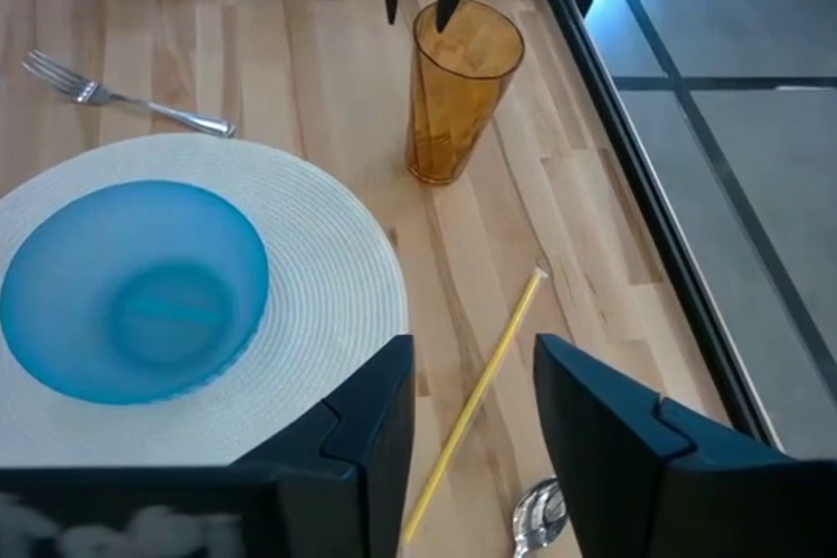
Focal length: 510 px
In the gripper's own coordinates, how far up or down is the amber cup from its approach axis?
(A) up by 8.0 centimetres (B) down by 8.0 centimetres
A
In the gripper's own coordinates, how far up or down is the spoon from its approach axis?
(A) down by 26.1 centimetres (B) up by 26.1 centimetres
A
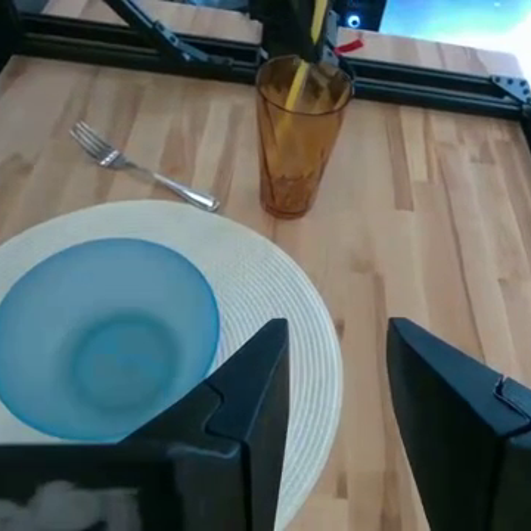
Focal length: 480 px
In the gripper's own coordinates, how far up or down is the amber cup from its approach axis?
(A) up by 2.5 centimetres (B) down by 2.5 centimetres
A
